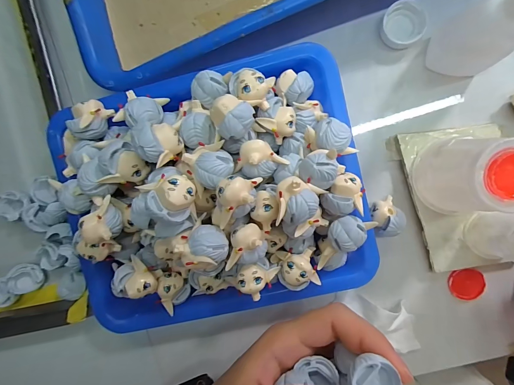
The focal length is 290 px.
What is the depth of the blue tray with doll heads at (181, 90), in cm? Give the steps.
Edges: (53, 165), (344, 92)
Actual size ≈ 20.5 cm
Size in pixels = √((344 − 53)² + (165 − 92)²) = 300 px
Depth = focal length × actual size / size in pixels = 290 × 20.5 / 300 = 19.8 cm
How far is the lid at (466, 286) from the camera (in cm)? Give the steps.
Edges: (447, 284), (486, 284)
Actual size ≈ 3.0 cm
Size in pixels = 486 − 447 = 39 px
Depth = focal length × actual size / size in pixels = 290 × 3.0 / 39 = 22.3 cm
